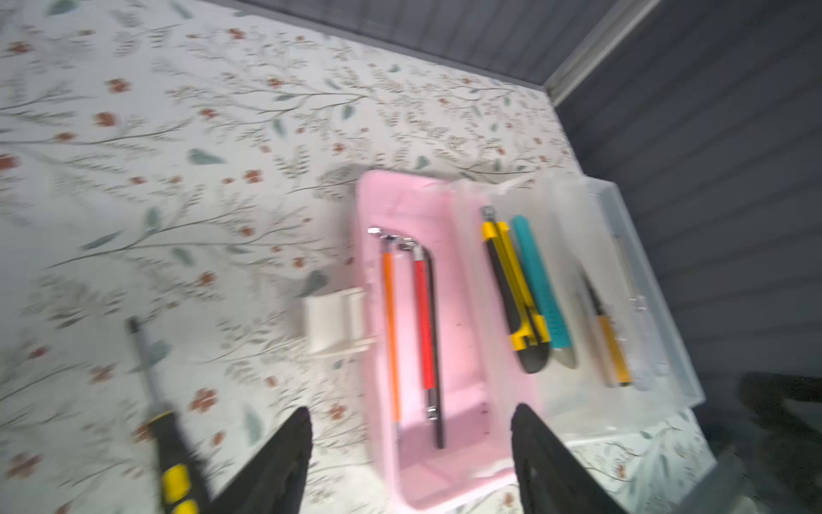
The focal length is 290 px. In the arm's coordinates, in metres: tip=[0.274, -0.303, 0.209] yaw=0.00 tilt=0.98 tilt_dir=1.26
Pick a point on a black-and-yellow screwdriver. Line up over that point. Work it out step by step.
Black-and-yellow screwdriver: pixel (184, 493)
Where the gripper would land: (317, 414)
Error right in the image: about -0.082 m
Error up in the image: about -0.041 m
Image right, in the arm's axes = (cos(yaw), sin(yaw)) = (cos(0.00), sin(0.00)) = (1.000, 0.000)
Image up, in the arm's axes = (-sin(yaw), cos(yaw)) = (0.000, 1.000)
Move = error right * image right + error up * image up = -0.082 * (1.000, 0.000) + (-0.041) * (0.000, 1.000) = (-0.082, -0.041) m
New position = tip + move = (0.274, -0.303) + (-0.082, -0.041) = (0.192, -0.344) m
Length of the move = sqrt((-0.082)^2 + (-0.041)^2) = 0.092 m
Lined up already (within 0.02 m)? 0.092 >= 0.02, so no
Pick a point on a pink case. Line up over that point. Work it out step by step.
Pink case: pixel (432, 479)
Where the gripper would land: (317, 414)
Error right in the image: about 0.091 m
Error up in the image: about -0.045 m
Image right, in the arm's axes = (cos(yaw), sin(yaw)) = (cos(0.00), sin(0.00)) = (1.000, 0.000)
Image up, in the arm's axes = (-sin(yaw), cos(yaw)) = (0.000, 1.000)
Move = error right * image right + error up * image up = 0.091 * (1.000, 0.000) + (-0.045) * (0.000, 1.000) = (0.091, -0.045) m
New position = tip + move = (0.274, -0.303) + (0.091, -0.045) = (0.365, -0.348) m
Length of the move = sqrt(0.091^2 + (-0.045)^2) = 0.102 m
Lined up already (within 0.02 m)? 0.102 >= 0.02, so no
